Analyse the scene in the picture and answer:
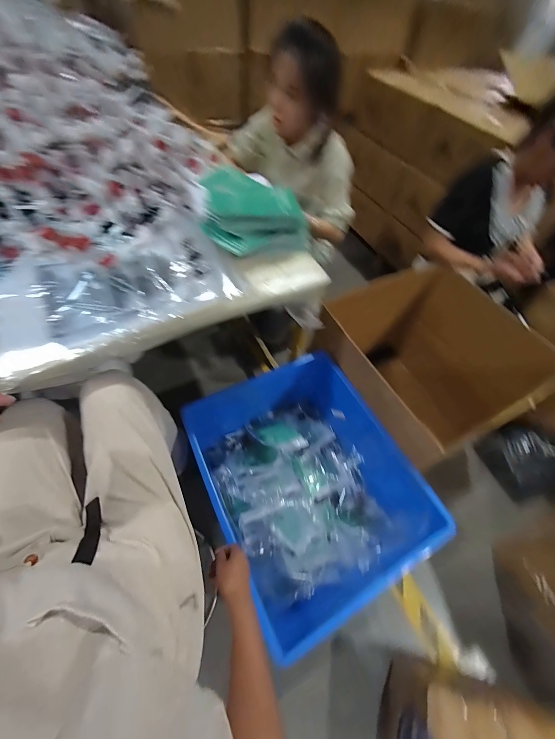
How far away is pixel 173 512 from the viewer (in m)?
0.432

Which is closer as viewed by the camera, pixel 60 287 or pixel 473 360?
pixel 60 287

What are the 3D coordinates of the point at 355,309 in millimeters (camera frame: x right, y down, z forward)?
(266, -206, 957)

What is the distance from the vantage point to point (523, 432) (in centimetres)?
114.9

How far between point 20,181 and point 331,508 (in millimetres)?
1120

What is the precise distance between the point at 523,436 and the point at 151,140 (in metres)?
1.546

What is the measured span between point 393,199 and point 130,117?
137.9 centimetres

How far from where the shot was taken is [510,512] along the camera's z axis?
109.2 cm

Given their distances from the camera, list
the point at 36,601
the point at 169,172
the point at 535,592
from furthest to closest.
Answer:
the point at 535,592, the point at 169,172, the point at 36,601

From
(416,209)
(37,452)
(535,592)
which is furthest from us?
(416,209)

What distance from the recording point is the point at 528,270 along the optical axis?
0.982 metres

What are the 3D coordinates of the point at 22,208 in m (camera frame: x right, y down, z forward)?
(-0.511, -0.324, 0.561)

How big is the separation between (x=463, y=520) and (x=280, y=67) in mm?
1576

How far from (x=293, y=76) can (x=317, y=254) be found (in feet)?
1.793

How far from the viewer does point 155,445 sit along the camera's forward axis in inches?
22.18

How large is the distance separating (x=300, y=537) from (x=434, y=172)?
1724 millimetres

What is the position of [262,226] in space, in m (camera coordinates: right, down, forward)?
(-0.031, -0.288, 0.565)

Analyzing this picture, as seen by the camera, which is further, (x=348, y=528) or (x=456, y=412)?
(x=456, y=412)

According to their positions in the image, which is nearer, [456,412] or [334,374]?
[334,374]

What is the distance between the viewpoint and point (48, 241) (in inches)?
21.21

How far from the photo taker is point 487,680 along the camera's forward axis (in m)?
0.794

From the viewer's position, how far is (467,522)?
102.0cm

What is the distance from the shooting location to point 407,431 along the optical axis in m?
0.918
